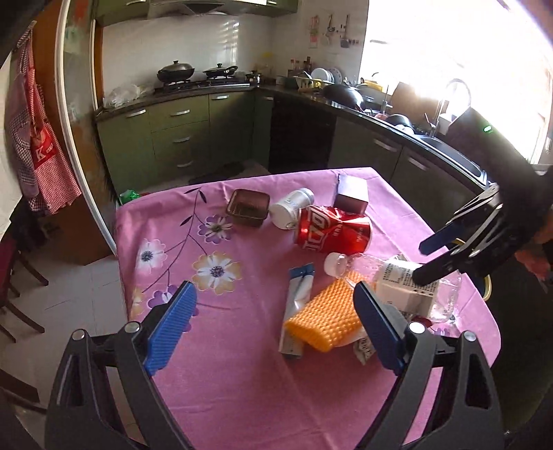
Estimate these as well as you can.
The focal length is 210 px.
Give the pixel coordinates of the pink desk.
[242, 363]
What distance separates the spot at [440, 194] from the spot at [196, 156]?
approx. 166.2 centimetres
